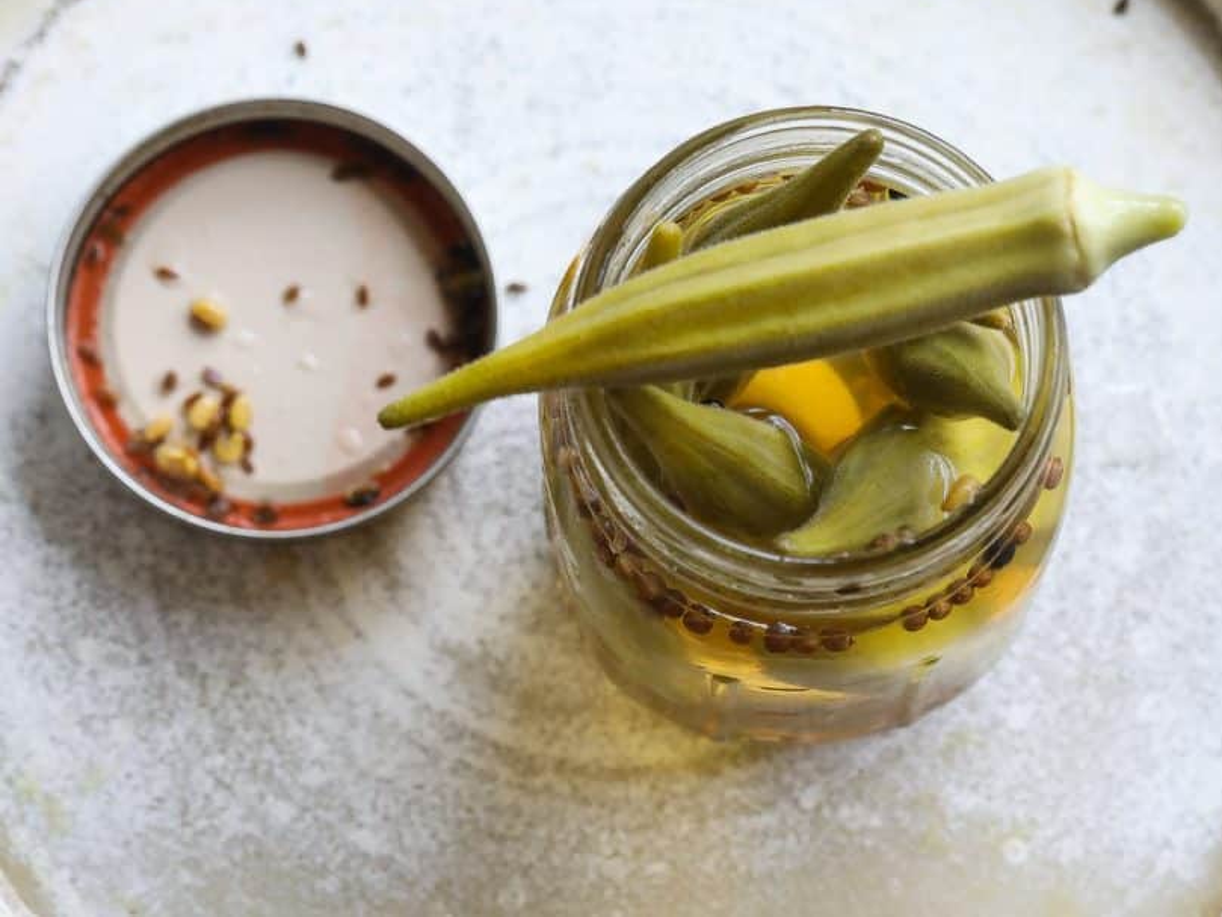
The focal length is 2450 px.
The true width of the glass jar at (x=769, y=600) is 7 centimeters.
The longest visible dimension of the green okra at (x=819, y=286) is 11 centimeters.
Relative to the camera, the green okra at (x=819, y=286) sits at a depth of 33 centimeters.
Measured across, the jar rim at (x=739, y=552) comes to 7 centimeters.
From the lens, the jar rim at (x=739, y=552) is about 32 centimeters away.
